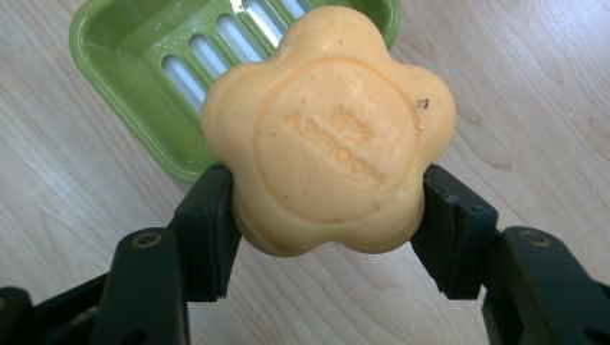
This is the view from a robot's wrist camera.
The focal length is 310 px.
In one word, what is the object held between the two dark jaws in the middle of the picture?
Soap
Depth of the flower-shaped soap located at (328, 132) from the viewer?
6.8 cm
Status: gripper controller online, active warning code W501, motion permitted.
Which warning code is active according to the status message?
Warning code W501
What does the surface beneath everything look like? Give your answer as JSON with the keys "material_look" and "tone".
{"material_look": "wood grain", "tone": "light"}
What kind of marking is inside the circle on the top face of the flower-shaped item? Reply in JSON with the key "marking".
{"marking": "imprinted lettering"}
